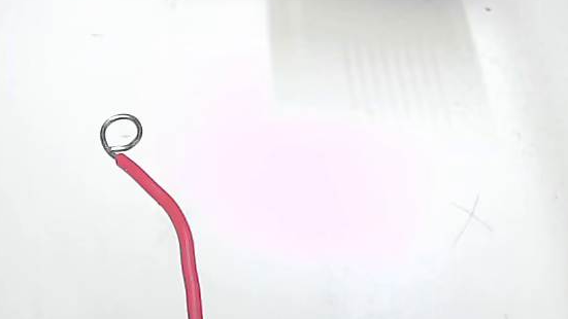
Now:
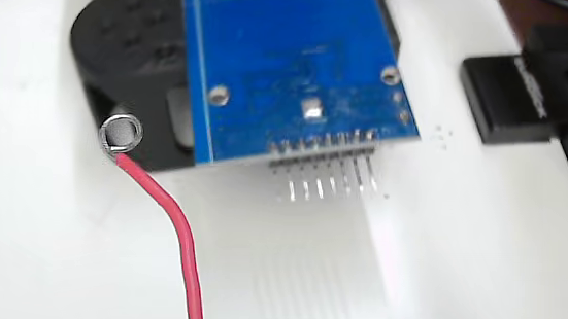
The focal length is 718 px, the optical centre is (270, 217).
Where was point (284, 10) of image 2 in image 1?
out of view
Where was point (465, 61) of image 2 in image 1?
out of view
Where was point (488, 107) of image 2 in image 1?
out of view
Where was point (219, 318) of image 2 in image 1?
[303, 103]
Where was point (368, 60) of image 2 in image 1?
out of view
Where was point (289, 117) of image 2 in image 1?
out of view
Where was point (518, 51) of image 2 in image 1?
out of view
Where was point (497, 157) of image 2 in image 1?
out of view
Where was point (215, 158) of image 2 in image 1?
out of view
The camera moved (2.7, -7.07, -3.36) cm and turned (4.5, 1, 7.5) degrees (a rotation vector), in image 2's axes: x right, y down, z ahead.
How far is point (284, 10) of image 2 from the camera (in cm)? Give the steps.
Same point in image 1: out of view, so can't triangulate
Depth by eye ≈ 31.4 cm
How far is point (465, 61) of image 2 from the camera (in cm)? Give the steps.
Same point in image 1: out of view, so can't triangulate
Depth by eye ≈ 38.2 cm
